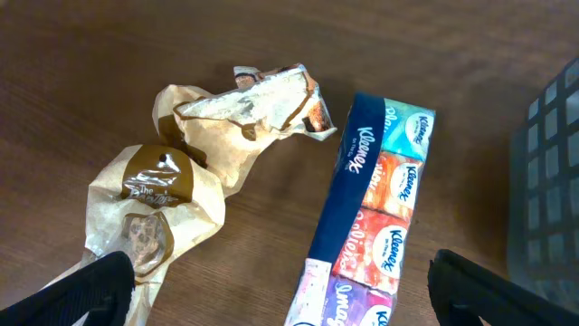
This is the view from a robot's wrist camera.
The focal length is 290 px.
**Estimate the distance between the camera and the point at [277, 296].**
Roughly 25.5 cm.

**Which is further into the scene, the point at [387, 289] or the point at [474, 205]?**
The point at [474, 205].

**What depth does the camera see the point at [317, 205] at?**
Roughly 28.7 cm.

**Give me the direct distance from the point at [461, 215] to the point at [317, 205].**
Roughly 14.1 cm.

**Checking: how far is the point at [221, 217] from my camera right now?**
Roughly 23.4 cm.

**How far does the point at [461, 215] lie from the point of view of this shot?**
Roughly 28.4 cm.

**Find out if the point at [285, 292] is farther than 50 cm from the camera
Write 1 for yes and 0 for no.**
0

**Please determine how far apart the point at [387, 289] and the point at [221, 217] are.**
Roughly 13.4 cm.

